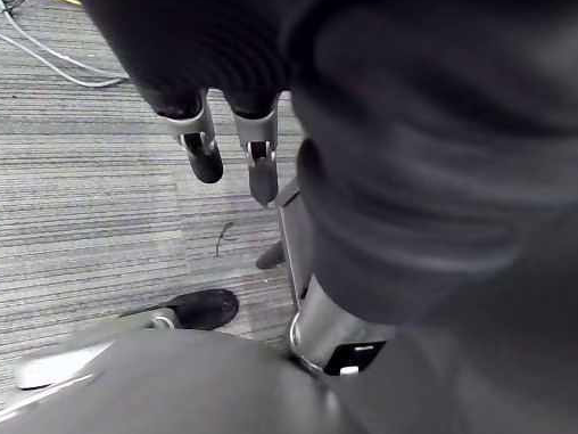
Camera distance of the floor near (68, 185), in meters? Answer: I'd estimate 0.554 m.
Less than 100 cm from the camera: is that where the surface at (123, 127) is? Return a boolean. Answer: True
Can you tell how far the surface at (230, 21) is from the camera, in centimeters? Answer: About 7.3 cm.
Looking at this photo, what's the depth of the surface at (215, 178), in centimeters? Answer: Roughly 20.5 cm.
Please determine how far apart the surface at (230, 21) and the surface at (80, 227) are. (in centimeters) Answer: Estimated: 56.7 cm.
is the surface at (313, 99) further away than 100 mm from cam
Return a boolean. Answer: False
